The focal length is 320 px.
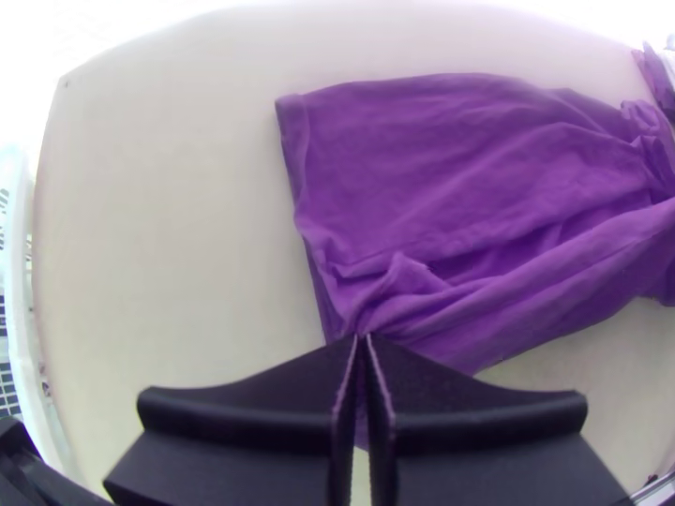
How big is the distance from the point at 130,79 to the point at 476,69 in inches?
13.93

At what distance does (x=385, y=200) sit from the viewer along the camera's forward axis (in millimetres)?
221

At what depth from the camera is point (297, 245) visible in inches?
8.79

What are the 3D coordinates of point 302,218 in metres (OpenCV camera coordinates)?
(-0.023, -0.022, 0.211)

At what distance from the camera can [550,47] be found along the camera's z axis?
30.2cm

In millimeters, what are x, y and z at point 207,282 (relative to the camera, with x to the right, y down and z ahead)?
(-91, 20, 213)

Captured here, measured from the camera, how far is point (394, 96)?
0.24 metres

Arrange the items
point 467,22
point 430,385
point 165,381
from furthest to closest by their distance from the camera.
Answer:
point 467,22
point 165,381
point 430,385

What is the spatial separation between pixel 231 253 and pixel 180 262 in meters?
0.04

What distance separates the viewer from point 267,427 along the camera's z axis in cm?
3.8

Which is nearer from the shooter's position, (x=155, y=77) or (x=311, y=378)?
(x=311, y=378)

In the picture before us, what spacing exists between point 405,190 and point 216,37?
248mm

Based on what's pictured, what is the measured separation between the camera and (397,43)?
0.27 m

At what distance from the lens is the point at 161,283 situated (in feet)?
0.69

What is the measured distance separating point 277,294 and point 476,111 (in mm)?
215

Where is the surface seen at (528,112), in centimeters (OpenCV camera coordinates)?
(17.2, -13.0, 23.8)

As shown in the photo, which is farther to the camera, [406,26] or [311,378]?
[406,26]

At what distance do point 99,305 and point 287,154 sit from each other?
0.19m

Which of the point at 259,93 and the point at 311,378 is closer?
the point at 311,378

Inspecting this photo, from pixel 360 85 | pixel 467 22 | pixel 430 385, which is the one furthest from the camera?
pixel 467 22

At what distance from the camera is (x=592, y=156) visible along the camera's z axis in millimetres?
238

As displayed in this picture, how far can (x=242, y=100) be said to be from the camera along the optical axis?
0.797 ft

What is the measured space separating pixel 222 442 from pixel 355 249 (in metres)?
0.17
